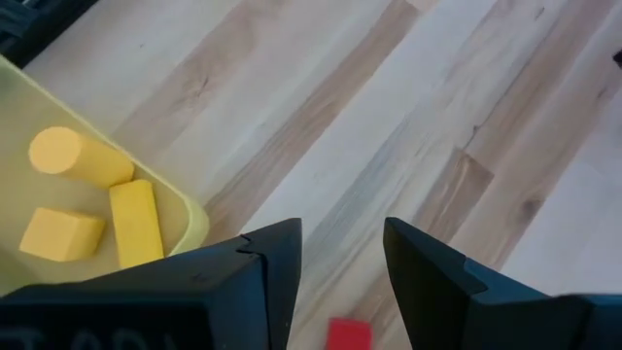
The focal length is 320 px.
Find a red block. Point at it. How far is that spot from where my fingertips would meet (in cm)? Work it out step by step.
Where the fingertips would meet: pixel (343, 233), depth ≈ 11.0 cm
Red block: pixel (348, 331), depth ≈ 22.9 cm
Ahead = object depth - fingertip depth = 22.9 - 11.0 = 11.9 cm
Right of the fingertips ≈ 1.5 cm
Down from the fingertips ≈ 9.2 cm
Straight-line distance = sqrt(ahead^2 + right^2 + down^2) = sqrt(11.9^2 + 1.5^2 + 9.2^2) = 15.1 cm
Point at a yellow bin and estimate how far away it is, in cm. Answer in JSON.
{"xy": [33, 111], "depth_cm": 25.1}
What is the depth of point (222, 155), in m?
0.252
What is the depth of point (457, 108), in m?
0.266
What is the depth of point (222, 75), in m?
0.264
